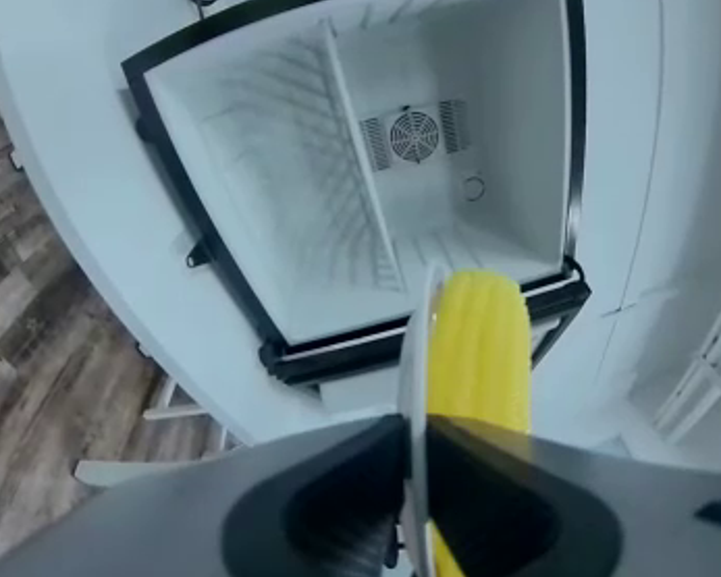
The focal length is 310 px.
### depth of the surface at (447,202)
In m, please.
0.551 meters

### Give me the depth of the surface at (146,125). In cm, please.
27.6 centimeters

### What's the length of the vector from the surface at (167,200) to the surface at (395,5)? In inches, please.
12.6 inches

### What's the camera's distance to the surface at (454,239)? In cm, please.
52.0 centimeters

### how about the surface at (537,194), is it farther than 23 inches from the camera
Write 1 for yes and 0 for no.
0

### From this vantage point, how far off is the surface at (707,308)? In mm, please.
1479 millimeters

